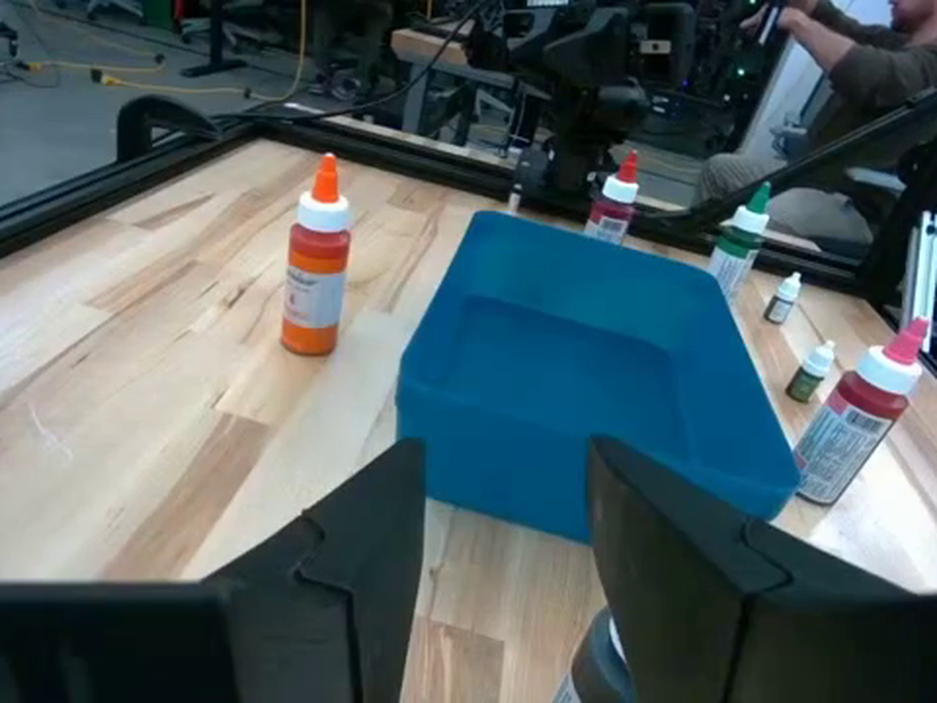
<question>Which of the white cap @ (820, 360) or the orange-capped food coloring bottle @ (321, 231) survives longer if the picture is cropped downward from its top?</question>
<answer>the white cap</answer>
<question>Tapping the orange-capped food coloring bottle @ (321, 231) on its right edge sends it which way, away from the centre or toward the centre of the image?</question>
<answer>away from the centre</answer>
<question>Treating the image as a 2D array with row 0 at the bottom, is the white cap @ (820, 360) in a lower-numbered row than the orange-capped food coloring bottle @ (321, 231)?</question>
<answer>yes</answer>
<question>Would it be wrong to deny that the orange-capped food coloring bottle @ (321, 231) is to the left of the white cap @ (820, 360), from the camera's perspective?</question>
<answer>yes</answer>
